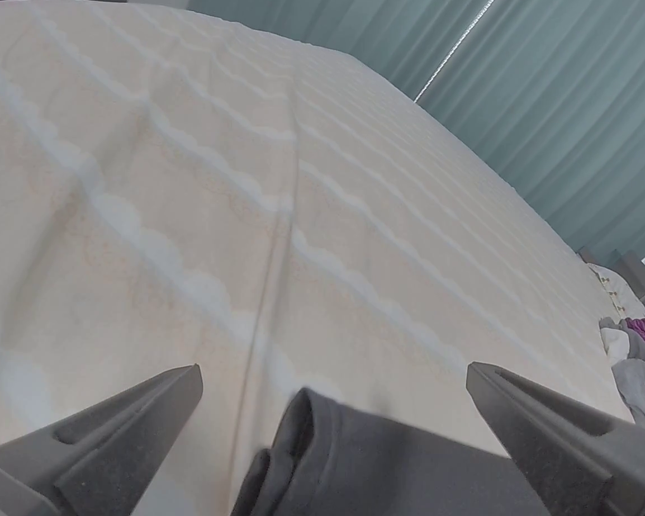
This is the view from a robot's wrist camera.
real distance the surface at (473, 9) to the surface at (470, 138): 0.642 m
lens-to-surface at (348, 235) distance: 0.210 m
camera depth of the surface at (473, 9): 0.946 m
